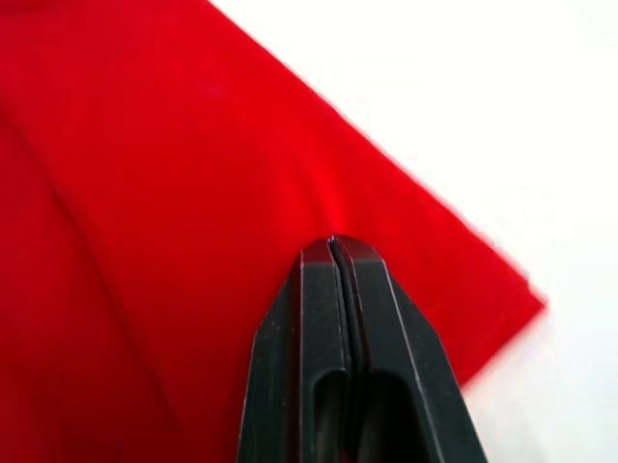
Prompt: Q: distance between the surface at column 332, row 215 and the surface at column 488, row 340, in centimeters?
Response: ~4.9 cm

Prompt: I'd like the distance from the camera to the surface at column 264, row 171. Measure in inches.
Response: That's 4.2 in.

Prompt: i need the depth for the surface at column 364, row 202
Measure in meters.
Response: Roughly 0.106 m.

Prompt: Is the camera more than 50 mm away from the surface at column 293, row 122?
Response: Yes.

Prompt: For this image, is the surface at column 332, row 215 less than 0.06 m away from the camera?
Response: No.

